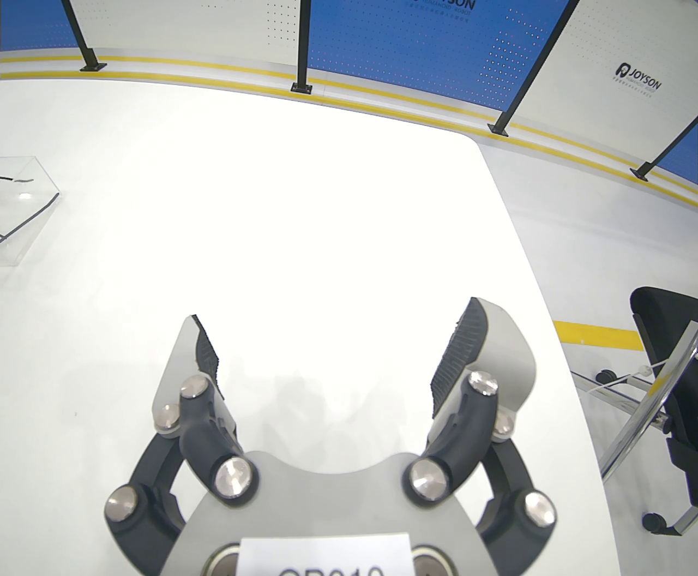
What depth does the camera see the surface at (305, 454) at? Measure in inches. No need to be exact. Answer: 7 in
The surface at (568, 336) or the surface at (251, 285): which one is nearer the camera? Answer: the surface at (251, 285)
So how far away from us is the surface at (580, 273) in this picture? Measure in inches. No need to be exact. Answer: 53 in
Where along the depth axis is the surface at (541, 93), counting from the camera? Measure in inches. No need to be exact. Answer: 65 in
